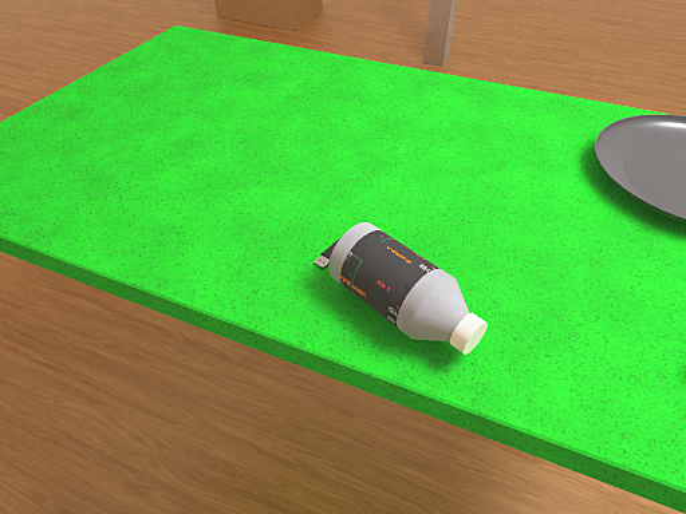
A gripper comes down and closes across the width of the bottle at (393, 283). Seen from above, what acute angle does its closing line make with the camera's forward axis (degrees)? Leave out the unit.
46

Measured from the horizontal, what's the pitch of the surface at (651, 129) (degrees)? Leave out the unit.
25

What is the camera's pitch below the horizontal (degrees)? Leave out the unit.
44

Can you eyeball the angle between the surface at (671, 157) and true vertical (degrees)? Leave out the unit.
90

